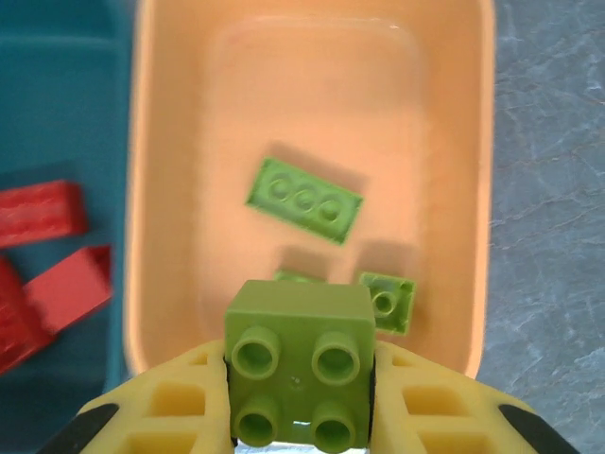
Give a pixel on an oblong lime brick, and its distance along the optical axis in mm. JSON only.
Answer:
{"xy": [304, 200], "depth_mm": 219}

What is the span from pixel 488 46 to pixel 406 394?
6.44 inches

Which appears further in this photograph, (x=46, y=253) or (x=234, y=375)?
(x=46, y=253)

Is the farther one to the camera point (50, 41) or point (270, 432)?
point (50, 41)

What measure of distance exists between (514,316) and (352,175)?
5.37 inches

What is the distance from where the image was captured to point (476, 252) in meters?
0.166

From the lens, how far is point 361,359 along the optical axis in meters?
0.075

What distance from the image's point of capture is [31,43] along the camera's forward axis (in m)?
0.232

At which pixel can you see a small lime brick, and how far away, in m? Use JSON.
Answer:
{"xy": [386, 303], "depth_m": 0.210}

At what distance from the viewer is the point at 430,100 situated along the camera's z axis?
0.219m

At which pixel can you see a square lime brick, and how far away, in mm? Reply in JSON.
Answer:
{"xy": [298, 369], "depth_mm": 76}

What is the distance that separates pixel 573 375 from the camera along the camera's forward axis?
23.1 cm

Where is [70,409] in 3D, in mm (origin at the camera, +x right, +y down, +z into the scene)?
(-132, 104, 205)

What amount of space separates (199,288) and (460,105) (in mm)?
180

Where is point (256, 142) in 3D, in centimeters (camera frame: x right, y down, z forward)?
(-3.1, -5.1, 23.0)

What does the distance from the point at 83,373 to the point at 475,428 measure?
0.249m

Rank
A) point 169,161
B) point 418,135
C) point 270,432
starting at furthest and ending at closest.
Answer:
point 418,135
point 169,161
point 270,432

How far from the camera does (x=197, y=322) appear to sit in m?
0.224

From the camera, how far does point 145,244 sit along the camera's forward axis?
17.4cm

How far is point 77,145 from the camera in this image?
0.234m
